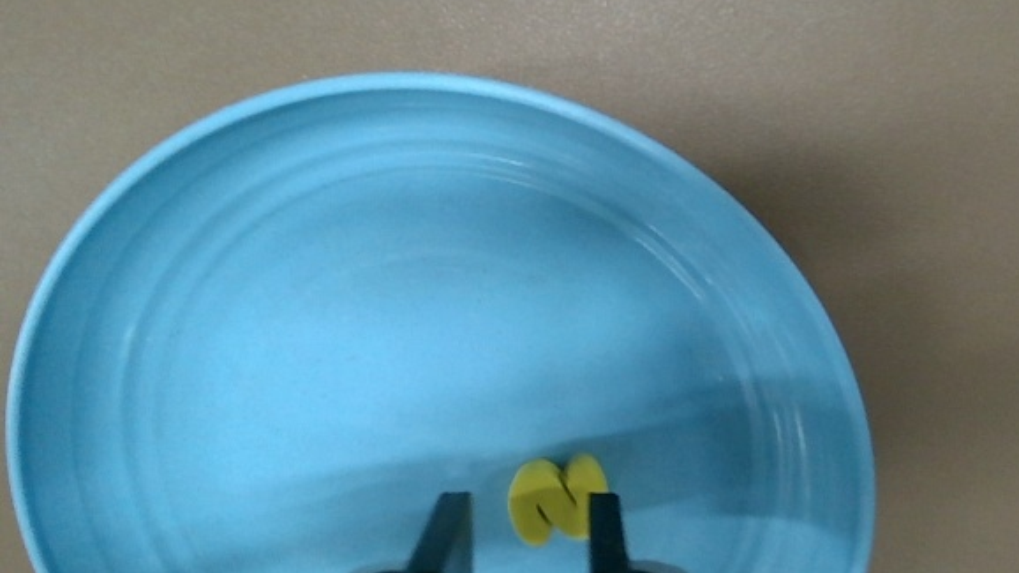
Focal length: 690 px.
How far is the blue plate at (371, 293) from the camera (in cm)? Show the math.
True size ≈ 18.3 cm
Edges: (13, 373), (856, 387)
Size in pixels = √((856 - 13)² + (387 - 373)²) = 843 px
Distance = focal length · true size / size in pixels = 690 · 18.3 / 843 = 15.0 cm
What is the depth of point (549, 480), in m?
0.166
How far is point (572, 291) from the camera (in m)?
0.160
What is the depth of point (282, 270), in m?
0.161
